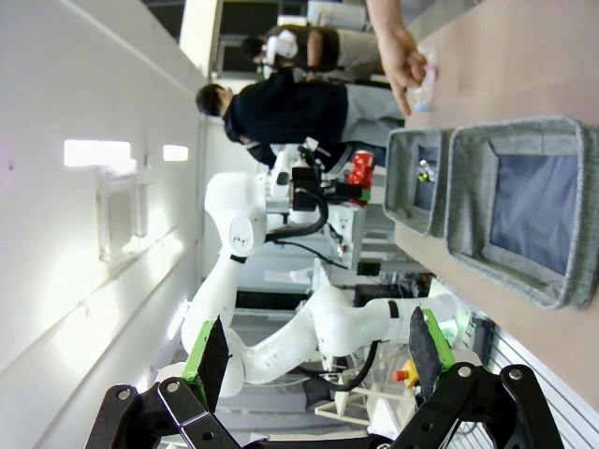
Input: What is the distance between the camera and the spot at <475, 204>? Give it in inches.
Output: around 21.5 in
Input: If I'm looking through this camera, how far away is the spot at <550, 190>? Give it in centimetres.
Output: around 38.7 cm
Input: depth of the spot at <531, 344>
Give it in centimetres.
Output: around 40.9 cm
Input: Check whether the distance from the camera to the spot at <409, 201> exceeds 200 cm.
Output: no
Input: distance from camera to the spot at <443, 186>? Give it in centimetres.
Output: around 61.2 cm
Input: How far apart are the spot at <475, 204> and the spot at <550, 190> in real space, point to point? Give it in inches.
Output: around 6.5 in
